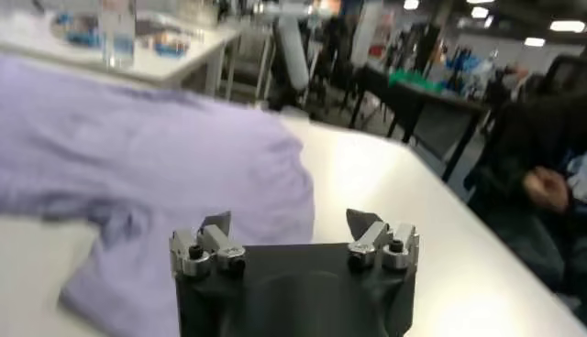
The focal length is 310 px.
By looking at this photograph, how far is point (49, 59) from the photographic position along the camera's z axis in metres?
0.667

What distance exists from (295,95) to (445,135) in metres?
1.257

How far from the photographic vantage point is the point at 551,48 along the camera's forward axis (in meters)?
6.073

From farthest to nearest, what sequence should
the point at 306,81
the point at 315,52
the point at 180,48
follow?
the point at 315,52 → the point at 306,81 → the point at 180,48

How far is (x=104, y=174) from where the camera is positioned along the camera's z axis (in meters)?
0.336

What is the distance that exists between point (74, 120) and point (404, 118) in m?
2.203

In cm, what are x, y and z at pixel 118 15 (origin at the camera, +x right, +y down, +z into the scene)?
(-40.0, -35.3, 67.8)

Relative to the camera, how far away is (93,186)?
314 mm

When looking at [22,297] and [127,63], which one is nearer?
[22,297]

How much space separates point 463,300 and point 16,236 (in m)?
0.400

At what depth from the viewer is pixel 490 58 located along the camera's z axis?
6.529 meters

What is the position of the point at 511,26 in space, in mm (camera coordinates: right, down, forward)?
(4453, -3026, 6249)

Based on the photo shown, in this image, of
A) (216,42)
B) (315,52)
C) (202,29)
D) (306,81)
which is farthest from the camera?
(315,52)

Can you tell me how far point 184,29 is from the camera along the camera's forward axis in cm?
165.4

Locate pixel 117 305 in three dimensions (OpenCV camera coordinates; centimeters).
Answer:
(-12.4, 9.2, 20.8)

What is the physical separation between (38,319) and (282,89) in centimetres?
243.1

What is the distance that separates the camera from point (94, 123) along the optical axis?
1.437 feet

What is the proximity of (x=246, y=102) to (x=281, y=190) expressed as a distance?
323.3 centimetres

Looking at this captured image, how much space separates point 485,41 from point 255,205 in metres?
7.865

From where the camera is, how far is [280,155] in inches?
19.65

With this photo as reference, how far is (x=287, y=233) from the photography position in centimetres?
32.8

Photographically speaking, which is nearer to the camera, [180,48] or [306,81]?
[180,48]

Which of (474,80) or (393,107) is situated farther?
(474,80)
